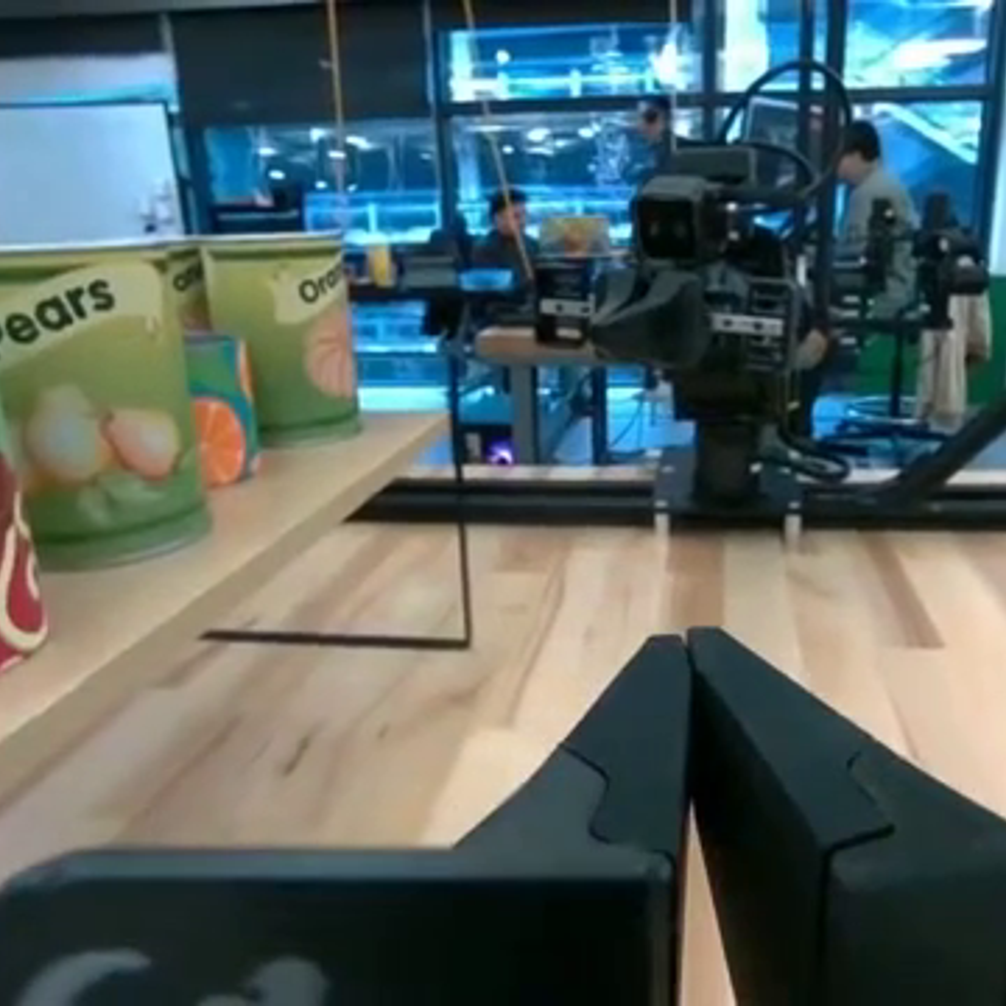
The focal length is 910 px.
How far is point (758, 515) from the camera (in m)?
0.75
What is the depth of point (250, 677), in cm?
52.9
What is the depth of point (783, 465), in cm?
78.7
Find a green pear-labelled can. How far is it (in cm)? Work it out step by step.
Location: (74, 303)
Edges: (49, 247), (103, 567)
Span in pixels = sqrt((103 - 49)^2 + (567 - 247)^2) = 325 px
True span ≈ 9.7 cm
Depth = focal length * true span / span in pixels = 910 * 9.7 / 325 = 27.2 cm
